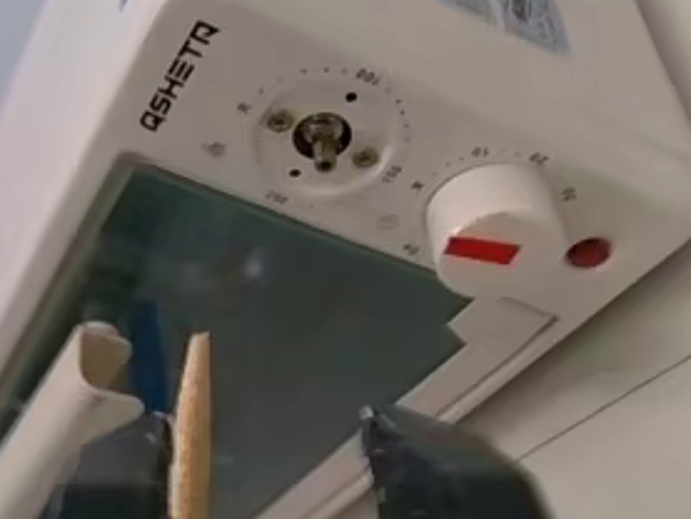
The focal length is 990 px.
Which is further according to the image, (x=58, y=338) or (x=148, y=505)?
(x=58, y=338)

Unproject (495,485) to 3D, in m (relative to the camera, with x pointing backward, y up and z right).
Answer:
(-0.079, -0.018, 0.012)

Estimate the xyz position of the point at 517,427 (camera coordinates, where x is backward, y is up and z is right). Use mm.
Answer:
(-392, -66, 66)

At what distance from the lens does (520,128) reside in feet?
0.904

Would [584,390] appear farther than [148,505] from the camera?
Yes

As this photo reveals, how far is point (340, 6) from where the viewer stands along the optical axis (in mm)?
257

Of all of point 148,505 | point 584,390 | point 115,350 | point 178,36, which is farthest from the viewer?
point 584,390

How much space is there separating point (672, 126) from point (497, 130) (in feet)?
0.232

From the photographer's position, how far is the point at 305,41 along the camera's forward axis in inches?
9.89

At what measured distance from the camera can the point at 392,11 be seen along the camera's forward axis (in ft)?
0.882

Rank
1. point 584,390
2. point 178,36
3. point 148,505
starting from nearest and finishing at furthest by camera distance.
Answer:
point 148,505 < point 178,36 < point 584,390

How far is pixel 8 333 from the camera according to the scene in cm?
31.6

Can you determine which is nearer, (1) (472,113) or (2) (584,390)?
(1) (472,113)

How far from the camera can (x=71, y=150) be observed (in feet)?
0.915

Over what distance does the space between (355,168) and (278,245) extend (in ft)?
0.126

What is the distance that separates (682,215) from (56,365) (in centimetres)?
19.4

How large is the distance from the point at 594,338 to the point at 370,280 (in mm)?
101

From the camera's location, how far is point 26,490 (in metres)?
0.315

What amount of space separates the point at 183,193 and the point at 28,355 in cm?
9.1

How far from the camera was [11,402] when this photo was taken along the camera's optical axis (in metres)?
0.346

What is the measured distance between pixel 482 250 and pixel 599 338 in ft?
0.354

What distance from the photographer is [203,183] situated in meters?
0.279

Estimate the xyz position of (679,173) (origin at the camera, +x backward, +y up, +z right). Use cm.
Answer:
(-30.2, 2.4, 9.5)
